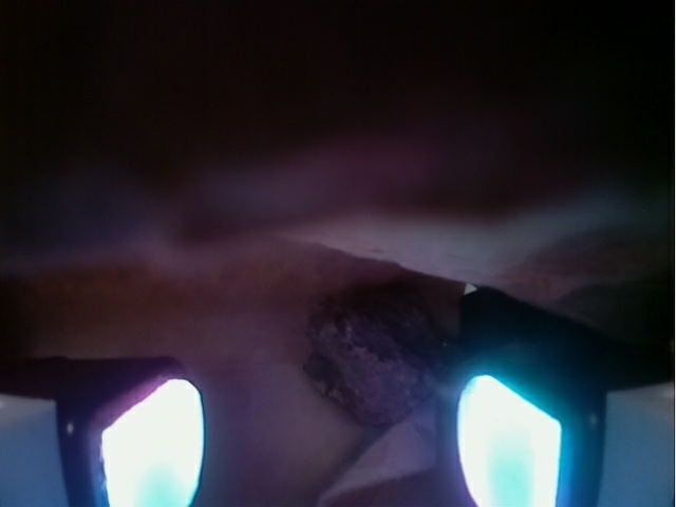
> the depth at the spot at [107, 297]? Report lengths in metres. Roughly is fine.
Approx. 0.08 metres.
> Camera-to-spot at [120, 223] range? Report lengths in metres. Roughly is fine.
Approx. 0.08 metres.
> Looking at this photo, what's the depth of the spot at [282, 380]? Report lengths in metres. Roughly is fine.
Approx. 0.09 metres.
